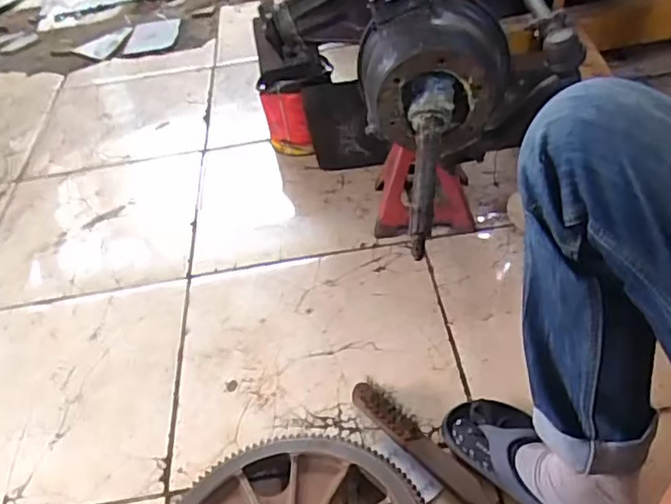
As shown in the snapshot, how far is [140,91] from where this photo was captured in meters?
1.608

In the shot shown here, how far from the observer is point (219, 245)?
1.125 metres

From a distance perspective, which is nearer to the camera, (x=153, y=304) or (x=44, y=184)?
(x=153, y=304)

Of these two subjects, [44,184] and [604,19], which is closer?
[604,19]

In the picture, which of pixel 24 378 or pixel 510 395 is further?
pixel 24 378

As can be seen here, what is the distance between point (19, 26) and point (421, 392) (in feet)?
6.006

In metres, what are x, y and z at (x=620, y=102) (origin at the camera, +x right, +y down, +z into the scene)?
(0.200, -0.103, 0.425)

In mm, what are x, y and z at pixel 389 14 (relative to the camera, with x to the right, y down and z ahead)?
(65, -273, 738)

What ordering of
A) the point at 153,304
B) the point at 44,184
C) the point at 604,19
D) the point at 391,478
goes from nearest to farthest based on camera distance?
the point at 391,478, the point at 153,304, the point at 604,19, the point at 44,184

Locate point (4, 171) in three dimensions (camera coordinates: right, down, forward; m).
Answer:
(-0.708, -0.166, 1.389)

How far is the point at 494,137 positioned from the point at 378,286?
0.297m

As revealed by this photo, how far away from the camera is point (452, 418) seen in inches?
29.12

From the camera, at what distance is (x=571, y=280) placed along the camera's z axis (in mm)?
475

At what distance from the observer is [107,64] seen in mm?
1752

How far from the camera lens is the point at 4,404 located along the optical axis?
0.899 meters

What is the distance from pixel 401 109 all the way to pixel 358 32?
15.94 inches

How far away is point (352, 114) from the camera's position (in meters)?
1.154

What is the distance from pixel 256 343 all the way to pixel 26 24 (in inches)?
62.76

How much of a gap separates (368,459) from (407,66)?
46.2 centimetres

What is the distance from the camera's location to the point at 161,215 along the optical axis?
120.8 centimetres

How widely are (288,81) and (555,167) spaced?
32.97 inches

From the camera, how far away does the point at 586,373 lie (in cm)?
51.3

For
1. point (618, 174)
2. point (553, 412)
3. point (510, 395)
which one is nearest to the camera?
point (618, 174)
